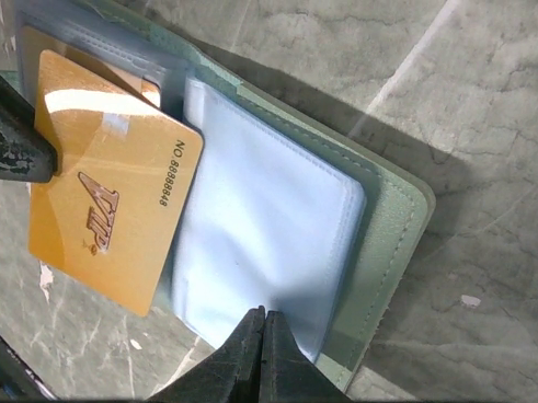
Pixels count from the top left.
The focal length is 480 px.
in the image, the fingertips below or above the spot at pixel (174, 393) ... above
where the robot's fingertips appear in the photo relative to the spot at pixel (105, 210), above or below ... below
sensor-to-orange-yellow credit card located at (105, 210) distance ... 16.3 cm
